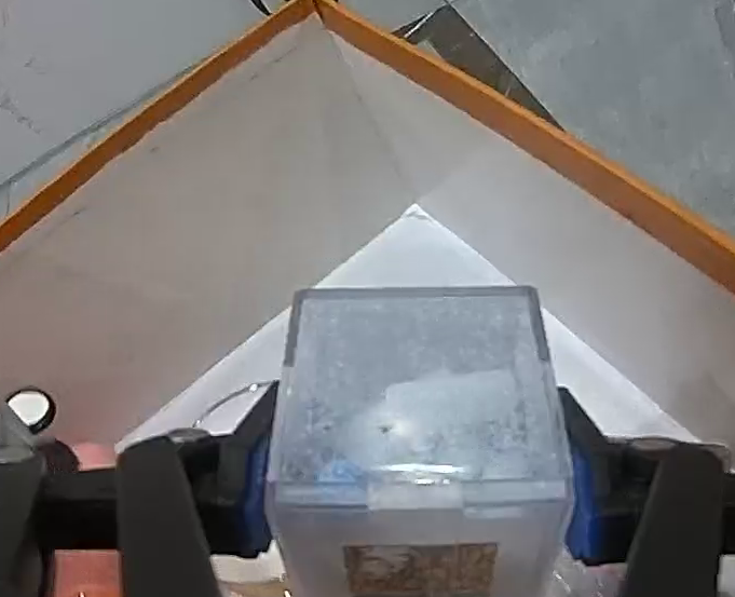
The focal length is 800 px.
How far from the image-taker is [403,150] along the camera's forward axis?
0.984ft

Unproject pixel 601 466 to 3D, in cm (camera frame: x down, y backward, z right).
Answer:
(2.3, -10.2, 3.0)

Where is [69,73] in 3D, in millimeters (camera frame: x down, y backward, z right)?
(-350, -1210, -485)

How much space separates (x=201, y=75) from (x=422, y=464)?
0.185 meters

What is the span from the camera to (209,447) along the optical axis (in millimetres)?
111

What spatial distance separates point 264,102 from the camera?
0.272 m

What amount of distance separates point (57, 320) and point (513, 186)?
0.165m

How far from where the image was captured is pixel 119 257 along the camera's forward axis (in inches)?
10.85

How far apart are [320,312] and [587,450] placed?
46 mm

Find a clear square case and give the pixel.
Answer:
[417, 405]

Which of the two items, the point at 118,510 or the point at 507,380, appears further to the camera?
the point at 507,380

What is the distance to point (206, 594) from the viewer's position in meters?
0.069

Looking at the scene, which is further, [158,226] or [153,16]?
[153,16]

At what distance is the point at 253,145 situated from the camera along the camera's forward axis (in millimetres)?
279

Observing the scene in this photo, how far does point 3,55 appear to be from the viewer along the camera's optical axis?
1149 mm

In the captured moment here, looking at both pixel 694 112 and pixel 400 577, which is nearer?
pixel 400 577

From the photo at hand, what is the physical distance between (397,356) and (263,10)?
3.933ft

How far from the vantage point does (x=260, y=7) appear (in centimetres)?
121.5
